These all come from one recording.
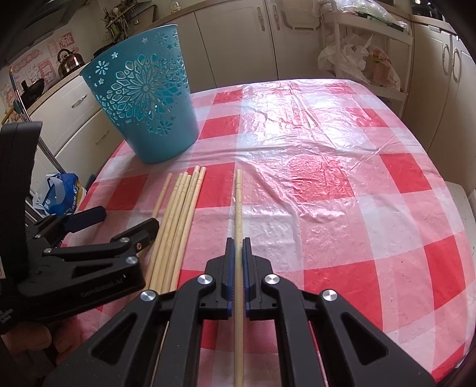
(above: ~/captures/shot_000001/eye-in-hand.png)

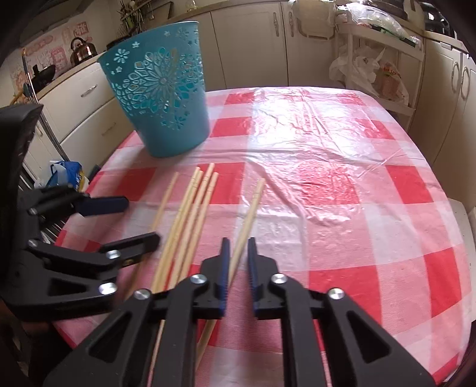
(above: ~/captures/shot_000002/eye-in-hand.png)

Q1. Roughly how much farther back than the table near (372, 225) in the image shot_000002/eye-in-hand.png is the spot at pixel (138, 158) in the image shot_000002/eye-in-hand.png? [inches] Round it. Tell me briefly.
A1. Looks like 4 inches.

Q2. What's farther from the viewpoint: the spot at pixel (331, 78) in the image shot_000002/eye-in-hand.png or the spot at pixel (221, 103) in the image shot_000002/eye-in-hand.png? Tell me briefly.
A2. The spot at pixel (331, 78) in the image shot_000002/eye-in-hand.png is more distant.

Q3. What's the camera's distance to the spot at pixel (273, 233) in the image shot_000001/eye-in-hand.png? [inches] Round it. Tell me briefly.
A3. Looks like 5 inches.

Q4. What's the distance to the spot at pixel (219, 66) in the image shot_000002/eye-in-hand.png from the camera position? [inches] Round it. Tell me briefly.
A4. The spot at pixel (219, 66) in the image shot_000002/eye-in-hand.png sits about 34 inches away.

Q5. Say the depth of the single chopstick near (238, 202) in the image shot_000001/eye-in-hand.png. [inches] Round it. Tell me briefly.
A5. That's 6 inches.

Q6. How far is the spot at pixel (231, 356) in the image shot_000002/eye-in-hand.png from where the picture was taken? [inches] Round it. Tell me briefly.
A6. I'd estimate 3 inches.

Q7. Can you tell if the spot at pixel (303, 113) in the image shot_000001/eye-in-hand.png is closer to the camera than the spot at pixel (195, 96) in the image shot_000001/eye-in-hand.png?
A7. Yes

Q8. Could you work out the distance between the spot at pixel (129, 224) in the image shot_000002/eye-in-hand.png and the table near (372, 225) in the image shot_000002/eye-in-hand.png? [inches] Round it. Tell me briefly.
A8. I'd say 9 inches.

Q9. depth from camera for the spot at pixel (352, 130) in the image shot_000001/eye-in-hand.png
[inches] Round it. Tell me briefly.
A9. Looks like 8 inches.

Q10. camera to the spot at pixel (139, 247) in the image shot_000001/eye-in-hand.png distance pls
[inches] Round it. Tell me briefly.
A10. 5 inches, roughly.

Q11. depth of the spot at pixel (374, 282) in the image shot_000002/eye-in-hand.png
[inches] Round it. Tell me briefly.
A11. Around 4 inches.

